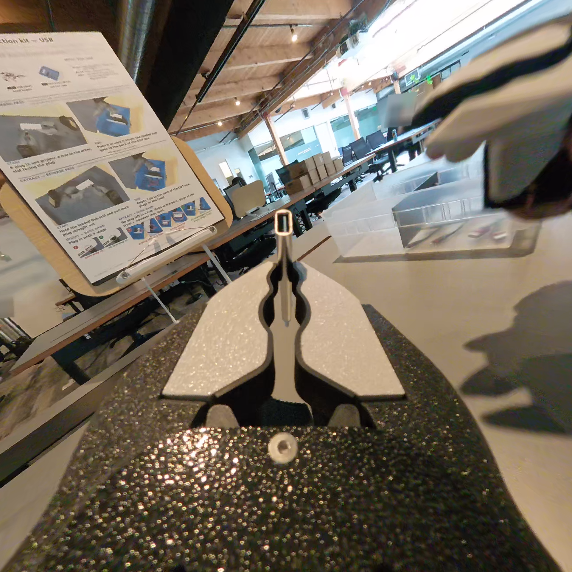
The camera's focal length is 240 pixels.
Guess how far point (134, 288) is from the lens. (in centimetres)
181.7 centimeters.
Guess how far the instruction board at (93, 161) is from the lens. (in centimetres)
44.7 centimeters.
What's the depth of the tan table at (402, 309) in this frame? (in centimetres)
29.2 centimeters.
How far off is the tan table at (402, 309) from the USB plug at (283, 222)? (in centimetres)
24.0 centimeters.
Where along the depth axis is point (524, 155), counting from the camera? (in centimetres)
12.5 centimeters.
